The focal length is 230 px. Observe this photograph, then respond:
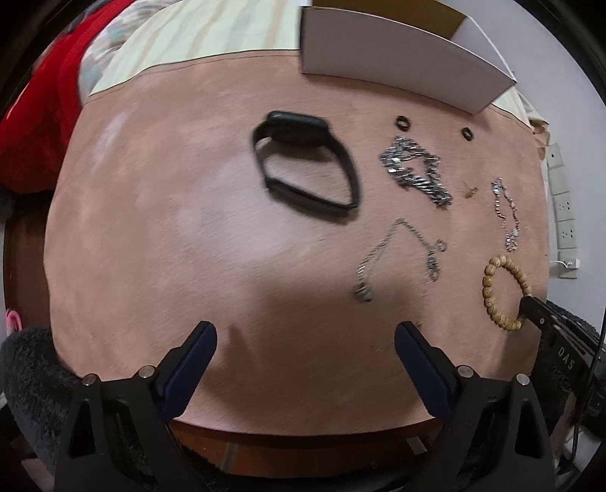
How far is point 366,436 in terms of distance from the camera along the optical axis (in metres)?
0.134

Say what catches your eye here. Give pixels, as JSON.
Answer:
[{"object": "black watch band", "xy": [307, 162]}, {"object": "disc-link silver bracelet", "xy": [506, 211]}, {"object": "thin necklace", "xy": [432, 263]}, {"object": "open white cardboard box", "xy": [397, 64]}, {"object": "chunky silver chain", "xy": [416, 170]}]

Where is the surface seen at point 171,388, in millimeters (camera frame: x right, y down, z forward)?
(-47, 46, 62)

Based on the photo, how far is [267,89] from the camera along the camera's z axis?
14.2cm

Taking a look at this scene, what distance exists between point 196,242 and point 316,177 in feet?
0.281

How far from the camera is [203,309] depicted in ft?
0.435

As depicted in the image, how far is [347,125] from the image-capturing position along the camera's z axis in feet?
0.471

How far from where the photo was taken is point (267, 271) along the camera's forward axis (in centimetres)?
13.6

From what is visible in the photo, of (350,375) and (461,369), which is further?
(350,375)

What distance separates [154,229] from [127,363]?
0.106 metres

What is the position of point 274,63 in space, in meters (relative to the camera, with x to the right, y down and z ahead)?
(-0.026, -0.163, 0.144)

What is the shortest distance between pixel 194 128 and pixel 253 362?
0.169 meters

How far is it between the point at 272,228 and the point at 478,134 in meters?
0.210

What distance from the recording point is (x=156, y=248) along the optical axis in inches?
5.21

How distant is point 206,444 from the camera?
0.126 metres

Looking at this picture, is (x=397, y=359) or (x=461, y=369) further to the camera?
(x=397, y=359)

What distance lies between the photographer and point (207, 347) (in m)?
0.098
